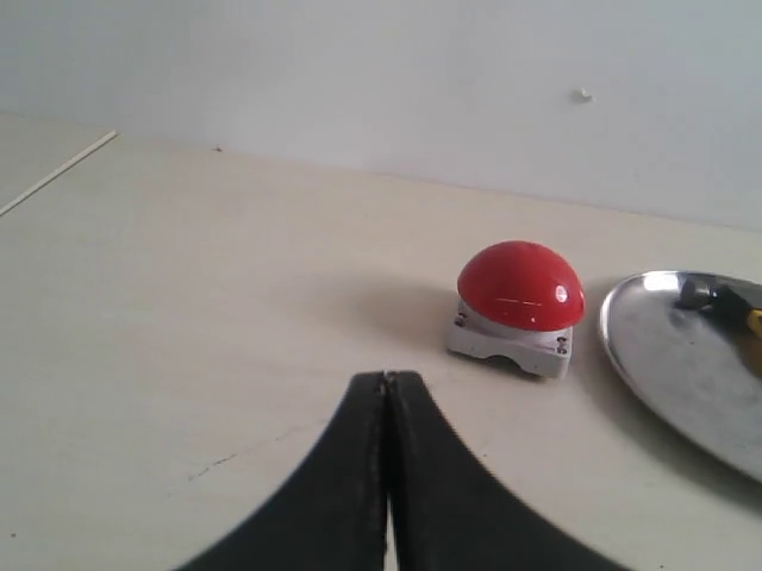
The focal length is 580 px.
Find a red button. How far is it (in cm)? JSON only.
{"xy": [520, 287], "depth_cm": 35.3}
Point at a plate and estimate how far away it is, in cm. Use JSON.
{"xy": [666, 357], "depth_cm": 43.5}
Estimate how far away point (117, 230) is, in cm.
51.0
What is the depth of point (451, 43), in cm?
58.1
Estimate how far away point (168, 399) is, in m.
0.353
